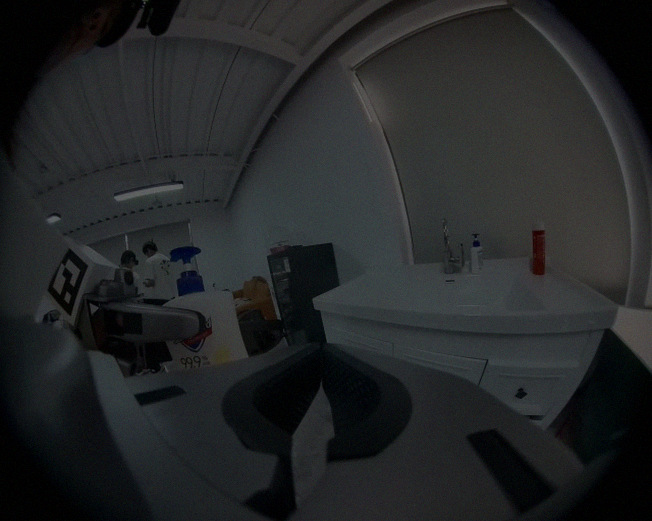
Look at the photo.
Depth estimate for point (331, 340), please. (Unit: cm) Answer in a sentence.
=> The distance from the camera to point (331, 340) comes out to 68.3 cm.
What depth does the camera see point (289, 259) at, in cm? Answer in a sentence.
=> Point (289, 259) sits 97.1 cm from the camera.
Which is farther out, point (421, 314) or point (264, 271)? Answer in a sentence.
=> Of point (421, 314) and point (264, 271), the one farther from the camera is point (264, 271).
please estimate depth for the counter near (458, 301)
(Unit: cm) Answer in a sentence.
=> By my estimate, the counter near (458, 301) is 35.8 cm from the camera.
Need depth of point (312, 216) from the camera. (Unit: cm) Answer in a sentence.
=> The depth of point (312, 216) is 130.2 cm.
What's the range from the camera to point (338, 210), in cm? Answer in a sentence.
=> Point (338, 210) lies at roughly 109.2 cm from the camera.
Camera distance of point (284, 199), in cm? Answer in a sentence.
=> Point (284, 199) lies at roughly 155.3 cm from the camera.
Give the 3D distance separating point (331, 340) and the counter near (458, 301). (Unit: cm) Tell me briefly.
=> Straight-line distance, point (331, 340) to the counter near (458, 301): 54.5 cm.
